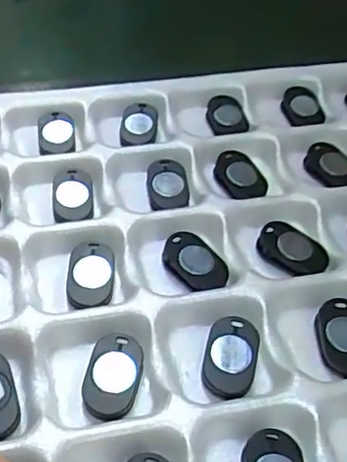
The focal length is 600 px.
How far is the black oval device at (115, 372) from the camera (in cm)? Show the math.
Opposite edges: (125, 335), (100, 419)
Actual size ≈ 3.0 cm
Apparent size = sqrt((125 - 100)^2 + (419 - 335)^2) = 88 px
Depth = focal length * actual size / apparent size = 600 * 3.0 / 88 = 20.5 cm
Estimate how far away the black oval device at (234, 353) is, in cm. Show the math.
Opposite edges: (239, 316), (222, 398)
Actual size ≈ 2.9 cm
Apparent size = sqrt((239 - 222)^2 + (398 - 316)^2) = 84 px
Depth = focal length * actual size / apparent size = 600 * 2.9 / 84 = 20.7 cm
